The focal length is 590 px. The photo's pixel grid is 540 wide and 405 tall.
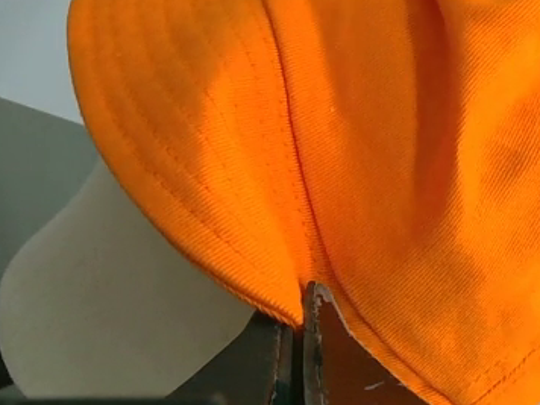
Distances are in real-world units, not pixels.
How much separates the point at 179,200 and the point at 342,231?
0.04m

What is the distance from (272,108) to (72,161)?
0.57 m

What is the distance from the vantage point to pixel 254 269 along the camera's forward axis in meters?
0.12

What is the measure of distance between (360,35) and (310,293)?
0.07 m

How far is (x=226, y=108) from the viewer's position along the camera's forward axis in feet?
0.42

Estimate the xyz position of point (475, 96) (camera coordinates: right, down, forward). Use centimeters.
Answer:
(4.9, -2.5, 13.9)

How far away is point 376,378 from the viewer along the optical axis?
0.280 ft

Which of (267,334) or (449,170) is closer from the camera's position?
(267,334)

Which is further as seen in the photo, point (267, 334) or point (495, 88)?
point (495, 88)

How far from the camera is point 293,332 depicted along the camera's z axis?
0.11 metres

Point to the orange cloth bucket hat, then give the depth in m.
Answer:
(439, 144), 0.139 m

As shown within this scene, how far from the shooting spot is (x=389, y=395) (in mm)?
80

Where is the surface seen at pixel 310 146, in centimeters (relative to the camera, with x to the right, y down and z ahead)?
(0.9, -1.3, 13.8)

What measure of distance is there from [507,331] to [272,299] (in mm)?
62

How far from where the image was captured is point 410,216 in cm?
13.7

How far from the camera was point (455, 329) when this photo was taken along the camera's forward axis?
0.439ft

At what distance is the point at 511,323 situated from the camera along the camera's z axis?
5.42 inches
